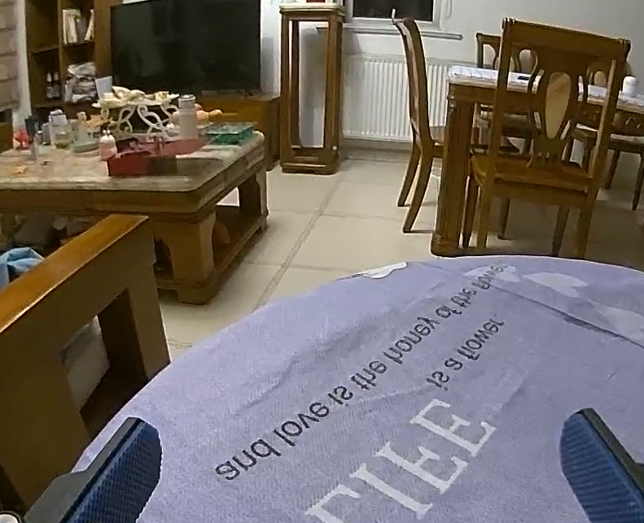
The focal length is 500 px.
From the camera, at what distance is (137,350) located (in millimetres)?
1066

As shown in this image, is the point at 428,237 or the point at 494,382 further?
the point at 428,237

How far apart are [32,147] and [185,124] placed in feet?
2.889

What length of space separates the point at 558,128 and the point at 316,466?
62.78 inches

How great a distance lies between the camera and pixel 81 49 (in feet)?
10.767

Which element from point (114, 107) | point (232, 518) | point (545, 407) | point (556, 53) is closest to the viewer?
point (232, 518)

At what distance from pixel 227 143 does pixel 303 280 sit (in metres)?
0.677

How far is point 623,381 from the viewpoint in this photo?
28.8 centimetres

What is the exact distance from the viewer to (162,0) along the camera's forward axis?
10.040 feet

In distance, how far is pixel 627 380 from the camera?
0.289 m

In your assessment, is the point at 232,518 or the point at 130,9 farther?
the point at 130,9

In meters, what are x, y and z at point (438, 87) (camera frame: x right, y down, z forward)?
(0.776, -1.194, 3.236)

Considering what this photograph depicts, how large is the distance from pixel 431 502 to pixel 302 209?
2468 mm

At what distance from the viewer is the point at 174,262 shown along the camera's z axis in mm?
1707

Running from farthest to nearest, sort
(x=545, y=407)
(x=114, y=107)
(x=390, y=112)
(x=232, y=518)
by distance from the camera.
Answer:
(x=390, y=112)
(x=114, y=107)
(x=545, y=407)
(x=232, y=518)

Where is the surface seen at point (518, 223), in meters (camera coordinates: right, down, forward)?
(1.010, -0.204, 2.469)

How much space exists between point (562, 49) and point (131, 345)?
147.6 cm

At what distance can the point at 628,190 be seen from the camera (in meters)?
3.066

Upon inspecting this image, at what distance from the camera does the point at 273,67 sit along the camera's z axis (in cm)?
324.1

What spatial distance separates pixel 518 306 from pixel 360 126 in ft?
10.826

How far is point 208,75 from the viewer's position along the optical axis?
3.228 meters

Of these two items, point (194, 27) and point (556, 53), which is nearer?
point (556, 53)

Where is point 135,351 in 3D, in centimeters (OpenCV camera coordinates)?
(-42.1, 19.9, 107.0)
